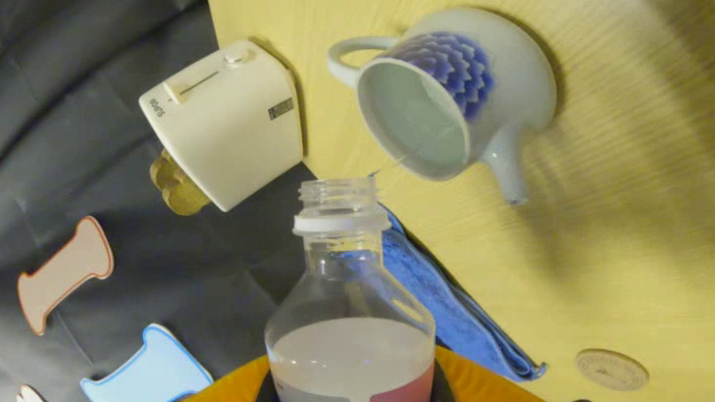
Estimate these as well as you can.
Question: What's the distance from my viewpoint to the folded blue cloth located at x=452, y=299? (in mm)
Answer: The camera is 348 millimetres from the folded blue cloth located at x=452, y=299.

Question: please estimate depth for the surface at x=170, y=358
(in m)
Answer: It's about 0.39 metres away.

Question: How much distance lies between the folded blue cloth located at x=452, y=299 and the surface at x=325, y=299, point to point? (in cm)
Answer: I get 30 centimetres.

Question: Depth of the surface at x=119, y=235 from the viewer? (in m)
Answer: Roughly 0.39 metres from the viewpoint.

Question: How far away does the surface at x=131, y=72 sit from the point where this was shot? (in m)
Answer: The depth is 0.38 metres.

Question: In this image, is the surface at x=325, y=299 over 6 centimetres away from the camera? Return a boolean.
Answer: True

